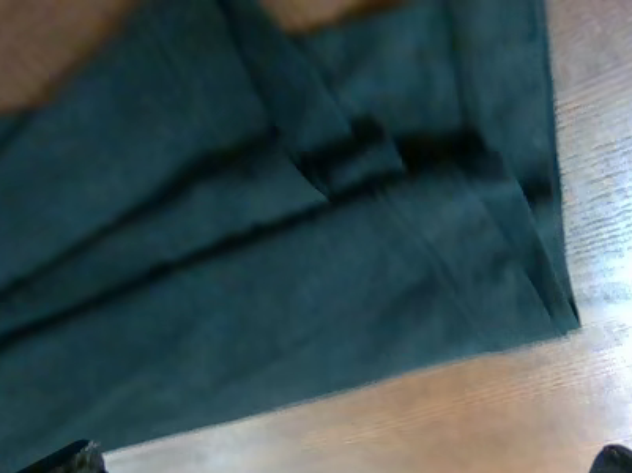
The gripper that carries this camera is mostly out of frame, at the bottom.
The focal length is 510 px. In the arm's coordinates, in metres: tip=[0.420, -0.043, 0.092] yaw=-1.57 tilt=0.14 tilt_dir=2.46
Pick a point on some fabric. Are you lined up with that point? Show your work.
Fabric: pixel (196, 246)
Going straight down, the gripper lands at: (372, 243)
Error right in the image ≈ -0.064 m
Error up in the image ≈ -0.005 m
Image right, in the arm's axes = (cos(yaw), sin(yaw)) = (cos(-1.57), sin(-1.57)) = (0.001, -1.000)
Image up, in the arm's axes = (-sin(yaw), cos(yaw)) = (1.000, 0.001)
Move = error right × image right + error up × image up = -0.064 × (0.001, -1.000) + (-0.005) × (1.000, 0.001) = (-0.005, 0.064) m
Goal = tip + move = (0.420, -0.043) + (-0.005, 0.064) = (0.415, 0.021) m
Length of the move = √((-0.005)² + 0.064²) = 0.064 m
Lined up (within 0.02 m)? 0.064 ≥ 0.02, so no
